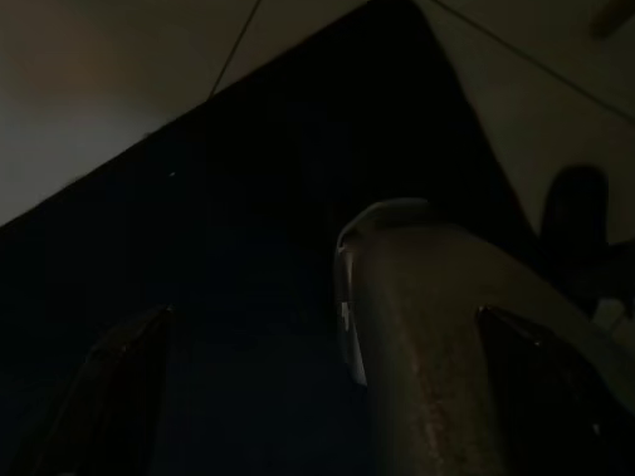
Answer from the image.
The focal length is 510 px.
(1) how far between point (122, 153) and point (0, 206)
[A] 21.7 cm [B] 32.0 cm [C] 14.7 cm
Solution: [C] 14.7 cm
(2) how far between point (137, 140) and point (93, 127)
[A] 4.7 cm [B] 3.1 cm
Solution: [A] 4.7 cm
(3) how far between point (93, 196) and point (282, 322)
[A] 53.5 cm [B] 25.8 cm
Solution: [B] 25.8 cm
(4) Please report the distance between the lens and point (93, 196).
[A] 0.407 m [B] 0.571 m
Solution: [B] 0.571 m
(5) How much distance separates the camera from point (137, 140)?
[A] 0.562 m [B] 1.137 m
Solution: [A] 0.562 m
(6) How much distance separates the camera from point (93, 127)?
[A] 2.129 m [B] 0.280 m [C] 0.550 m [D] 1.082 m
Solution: [C] 0.550 m
